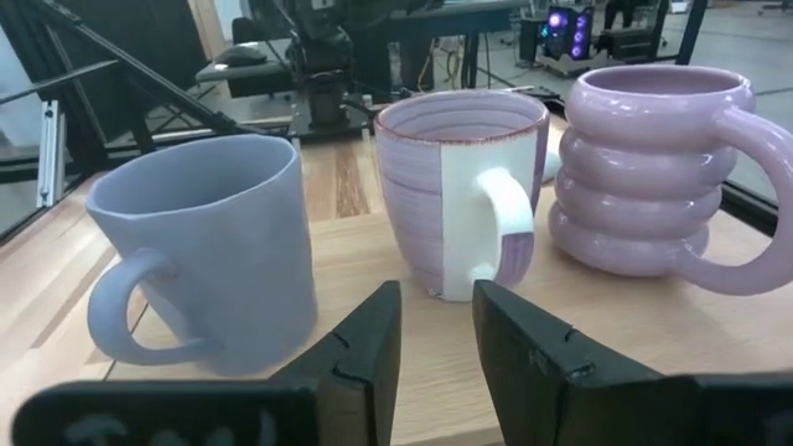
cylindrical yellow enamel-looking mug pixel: No cylindrical yellow enamel-looking mug in view.
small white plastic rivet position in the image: No small white plastic rivet in view.
